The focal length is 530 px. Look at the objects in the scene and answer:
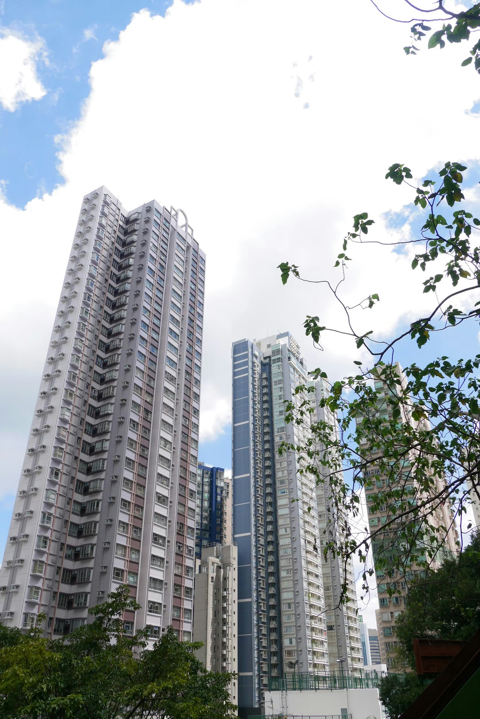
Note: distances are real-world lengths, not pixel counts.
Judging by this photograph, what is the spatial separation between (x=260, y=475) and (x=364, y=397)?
70.1 metres

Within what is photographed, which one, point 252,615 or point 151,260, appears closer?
point 151,260

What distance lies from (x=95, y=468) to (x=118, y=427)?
3669 millimetres

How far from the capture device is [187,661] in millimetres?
17250

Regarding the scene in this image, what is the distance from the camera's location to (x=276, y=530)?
73.7m

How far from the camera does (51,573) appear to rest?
35.4m

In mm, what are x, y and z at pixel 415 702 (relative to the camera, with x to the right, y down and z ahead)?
(1263, 2470, 3803)

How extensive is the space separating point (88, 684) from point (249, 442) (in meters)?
61.4

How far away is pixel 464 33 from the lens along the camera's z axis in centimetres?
528

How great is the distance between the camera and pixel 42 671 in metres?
14.5

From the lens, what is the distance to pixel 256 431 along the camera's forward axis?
7812 cm

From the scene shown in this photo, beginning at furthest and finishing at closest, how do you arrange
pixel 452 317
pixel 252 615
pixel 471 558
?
1. pixel 252 615
2. pixel 471 558
3. pixel 452 317

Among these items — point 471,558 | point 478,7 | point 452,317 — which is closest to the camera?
point 478,7

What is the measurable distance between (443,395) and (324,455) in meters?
2.36

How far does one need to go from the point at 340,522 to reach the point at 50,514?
19763mm

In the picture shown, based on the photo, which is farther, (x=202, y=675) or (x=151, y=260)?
(x=151, y=260)

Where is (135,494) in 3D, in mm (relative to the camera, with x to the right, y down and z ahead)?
(-8056, 10442, 40750)

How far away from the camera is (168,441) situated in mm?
45344

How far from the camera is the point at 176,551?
4247 centimetres

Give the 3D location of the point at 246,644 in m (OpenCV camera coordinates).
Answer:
(0.83, 35.48, 65.62)

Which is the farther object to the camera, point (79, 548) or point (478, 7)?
point (79, 548)

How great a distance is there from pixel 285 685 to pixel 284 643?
23.3 meters

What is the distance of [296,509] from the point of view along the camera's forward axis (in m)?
73.2
